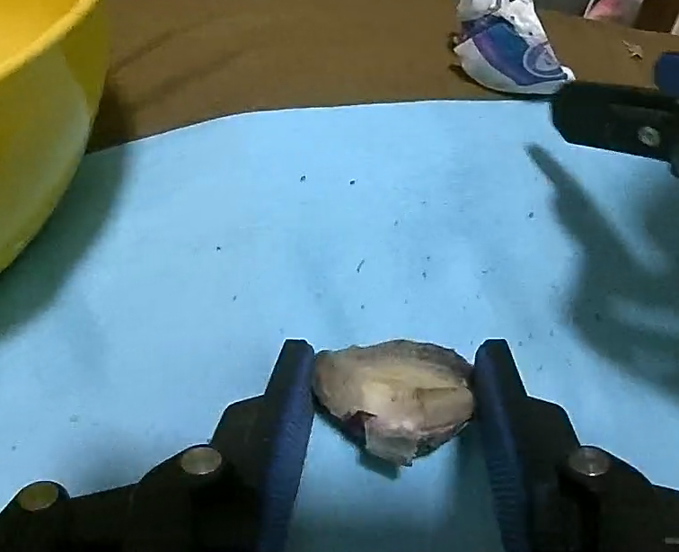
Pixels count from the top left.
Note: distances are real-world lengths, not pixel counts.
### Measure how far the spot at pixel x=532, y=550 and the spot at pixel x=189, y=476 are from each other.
Measured in 3D, the distance from the spot at pixel x=532, y=550 to the spot at pixel x=189, y=476 is 51mm.

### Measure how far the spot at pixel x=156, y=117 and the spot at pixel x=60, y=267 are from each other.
Measured in 3D, the distance from the spot at pixel x=156, y=117 to the spot at pixel x=60, y=267 is 60mm.

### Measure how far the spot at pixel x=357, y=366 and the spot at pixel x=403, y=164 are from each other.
Measured in 3D, the distance from the spot at pixel x=357, y=366 to the spot at pixel x=403, y=164 is 68mm.

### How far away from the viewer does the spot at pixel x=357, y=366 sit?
The distance from the camera to the spot at pixel x=357, y=366 is 116mm.

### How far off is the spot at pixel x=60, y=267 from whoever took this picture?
The distance from the camera to the spot at pixel x=60, y=267 comes out to 131mm.

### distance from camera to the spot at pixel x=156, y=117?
As far as I can tell, the spot at pixel x=156, y=117 is 163mm from the camera.

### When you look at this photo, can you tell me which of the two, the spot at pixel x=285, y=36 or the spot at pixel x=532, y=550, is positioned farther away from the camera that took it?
Between the spot at pixel x=285, y=36 and the spot at pixel x=532, y=550, the object deeper in the scene is the spot at pixel x=285, y=36.

